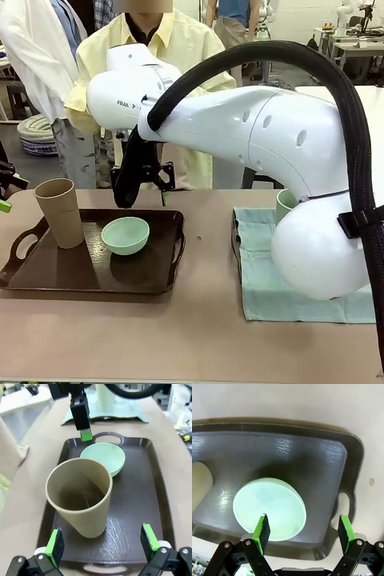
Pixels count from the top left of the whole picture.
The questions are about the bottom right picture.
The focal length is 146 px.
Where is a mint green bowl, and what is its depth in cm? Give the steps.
Pixel: (269, 508)
Edges: (236, 495), (305, 522)
Size in the image = √((305 − 236)² + (522 − 495)²) = 74 px
Physical size ≈ 11.2 cm
Distance from the camera = focal length × physical size / size in the image = 146 × 11.2 / 74 = 22.1 cm
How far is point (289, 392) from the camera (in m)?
0.186
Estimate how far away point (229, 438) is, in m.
0.214
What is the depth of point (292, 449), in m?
0.224
